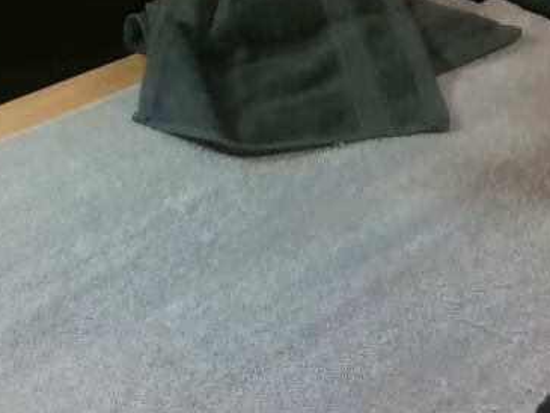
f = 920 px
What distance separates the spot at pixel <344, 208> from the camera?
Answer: It's roughly 0.619 m from the lens.
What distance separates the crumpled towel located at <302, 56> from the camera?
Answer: It's roughly 0.747 m from the lens.
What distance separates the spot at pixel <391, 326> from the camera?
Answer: It's roughly 0.531 m from the lens.
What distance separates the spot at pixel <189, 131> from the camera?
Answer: It's roughly 0.662 m from the lens.
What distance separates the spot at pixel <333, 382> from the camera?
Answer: It's roughly 0.497 m from the lens.
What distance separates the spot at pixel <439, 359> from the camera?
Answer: It's roughly 0.509 m from the lens.
